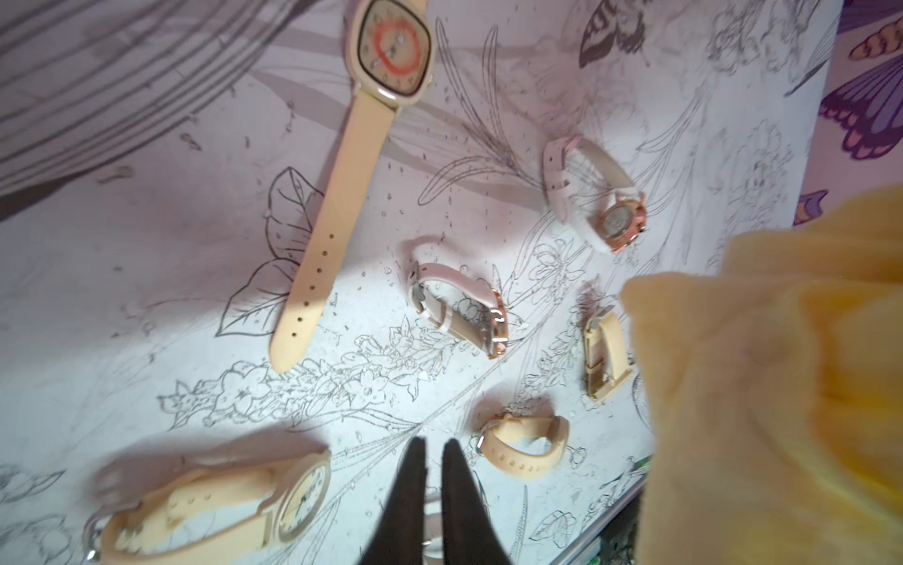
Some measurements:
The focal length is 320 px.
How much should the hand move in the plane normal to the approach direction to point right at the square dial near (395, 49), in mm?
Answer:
left: 16 millimeters, then up: 106 millimeters
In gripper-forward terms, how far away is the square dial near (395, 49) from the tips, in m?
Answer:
0.084 meters
